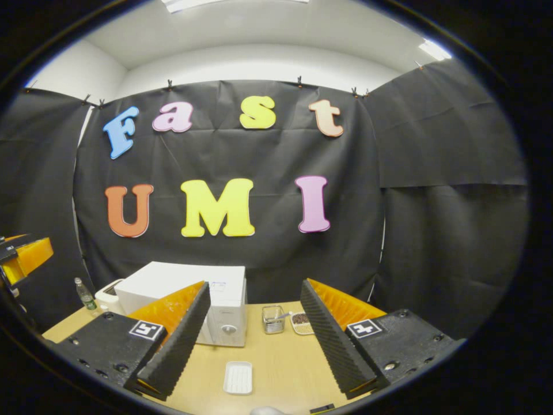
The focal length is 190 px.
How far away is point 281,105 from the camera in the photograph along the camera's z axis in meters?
0.88

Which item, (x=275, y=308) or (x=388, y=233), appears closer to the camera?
(x=275, y=308)

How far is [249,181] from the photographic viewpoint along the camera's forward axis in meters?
0.86

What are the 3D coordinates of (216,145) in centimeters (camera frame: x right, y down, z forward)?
(-28.6, -34.9, 82.1)

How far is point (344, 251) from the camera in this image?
2.928 ft

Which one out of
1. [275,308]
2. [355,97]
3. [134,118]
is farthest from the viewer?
[355,97]

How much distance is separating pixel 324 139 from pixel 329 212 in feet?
1.45

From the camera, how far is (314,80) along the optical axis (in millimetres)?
916

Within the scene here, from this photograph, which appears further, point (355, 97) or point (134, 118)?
point (355, 97)

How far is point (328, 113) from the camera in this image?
0.91 metres

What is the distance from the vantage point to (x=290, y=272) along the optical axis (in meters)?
0.86

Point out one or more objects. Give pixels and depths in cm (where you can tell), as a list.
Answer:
- table (275, 369)
- microwave oven (228, 304): 39.2 cm
- white container (107, 298): 35.4 cm
- small clear container (272, 318)
- small white tray (238, 377)
- round knob (229, 329): 38.0 cm

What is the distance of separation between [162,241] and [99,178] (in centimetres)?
58.1

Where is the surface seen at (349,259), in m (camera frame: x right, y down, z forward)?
(0.403, 0.309, 0.896)

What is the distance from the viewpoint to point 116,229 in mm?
690

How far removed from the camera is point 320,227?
87.6cm

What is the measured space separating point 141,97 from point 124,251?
1.06m

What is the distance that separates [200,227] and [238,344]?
612mm
